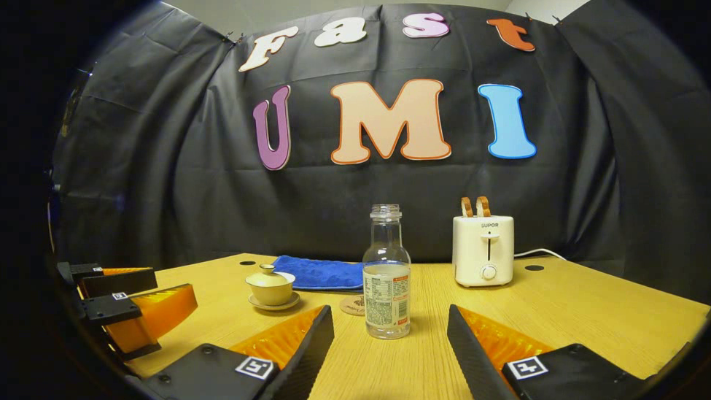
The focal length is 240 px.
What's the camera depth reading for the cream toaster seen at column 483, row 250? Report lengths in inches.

14.5 in

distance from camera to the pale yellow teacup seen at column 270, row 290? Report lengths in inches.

12.2 in

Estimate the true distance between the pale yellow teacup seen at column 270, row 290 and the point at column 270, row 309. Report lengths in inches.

1.5 in

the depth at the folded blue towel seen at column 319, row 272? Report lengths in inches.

19.4 in

